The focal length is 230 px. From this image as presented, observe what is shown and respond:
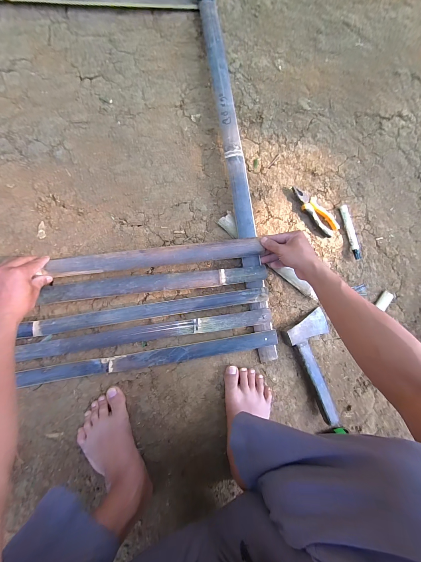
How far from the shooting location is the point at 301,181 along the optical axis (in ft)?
1.945

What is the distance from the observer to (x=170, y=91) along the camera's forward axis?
0.571 metres

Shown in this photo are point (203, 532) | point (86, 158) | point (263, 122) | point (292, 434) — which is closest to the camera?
point (292, 434)

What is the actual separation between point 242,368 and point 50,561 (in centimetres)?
38.1

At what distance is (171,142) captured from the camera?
22.14 inches

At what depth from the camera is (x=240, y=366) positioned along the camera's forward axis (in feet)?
1.718

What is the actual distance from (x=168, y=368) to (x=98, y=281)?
0.806ft

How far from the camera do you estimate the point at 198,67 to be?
1.914 ft

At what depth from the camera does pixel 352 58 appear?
647mm

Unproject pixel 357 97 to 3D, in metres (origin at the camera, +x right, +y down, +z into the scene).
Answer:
(0.418, -0.521, 0.642)

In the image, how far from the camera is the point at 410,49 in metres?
0.686

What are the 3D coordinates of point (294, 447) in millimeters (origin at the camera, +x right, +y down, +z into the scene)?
(110, 217, 296)

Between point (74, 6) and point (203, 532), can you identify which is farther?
point (74, 6)

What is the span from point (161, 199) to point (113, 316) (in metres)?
0.290

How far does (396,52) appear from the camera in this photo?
67.8cm

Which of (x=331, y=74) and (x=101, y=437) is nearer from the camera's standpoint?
(x=101, y=437)

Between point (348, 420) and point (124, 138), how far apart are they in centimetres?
89.8

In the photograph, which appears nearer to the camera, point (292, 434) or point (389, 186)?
point (292, 434)

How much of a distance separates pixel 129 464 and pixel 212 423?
0.582 feet

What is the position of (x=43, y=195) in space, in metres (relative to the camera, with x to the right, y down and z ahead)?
(-0.377, -0.194, 0.524)

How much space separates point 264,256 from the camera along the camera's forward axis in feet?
1.765

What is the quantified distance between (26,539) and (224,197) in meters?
0.651

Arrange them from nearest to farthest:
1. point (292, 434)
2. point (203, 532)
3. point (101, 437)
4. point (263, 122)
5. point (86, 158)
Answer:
point (292, 434)
point (203, 532)
point (101, 437)
point (86, 158)
point (263, 122)
